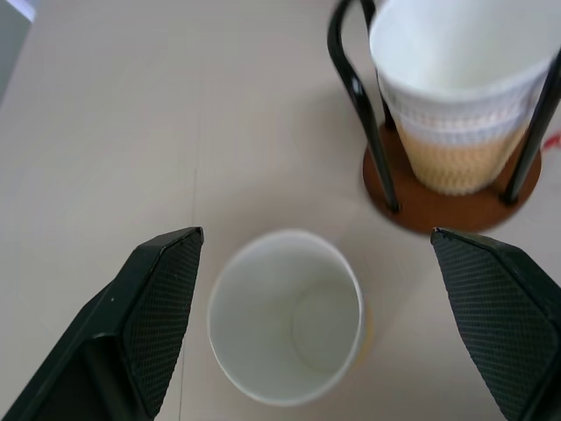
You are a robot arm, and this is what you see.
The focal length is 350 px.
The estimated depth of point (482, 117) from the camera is 141 millimeters.
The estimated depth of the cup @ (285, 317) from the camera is 219 millimeters.
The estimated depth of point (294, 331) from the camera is 224 millimeters.
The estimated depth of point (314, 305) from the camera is 225 millimeters.
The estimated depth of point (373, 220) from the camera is 235 millimeters.
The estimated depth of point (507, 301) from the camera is 70 millimeters.
